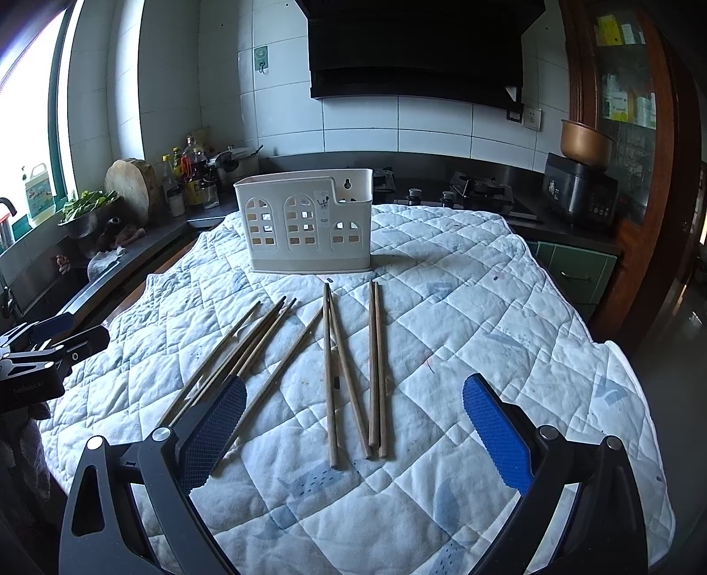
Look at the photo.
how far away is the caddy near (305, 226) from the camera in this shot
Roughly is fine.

Its depth is about 36 centimetres.

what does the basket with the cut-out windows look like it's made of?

white plastic

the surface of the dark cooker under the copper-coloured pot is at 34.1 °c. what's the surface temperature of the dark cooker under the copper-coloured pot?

34.1 °c

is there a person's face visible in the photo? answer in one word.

no

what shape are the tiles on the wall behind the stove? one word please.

rectangular

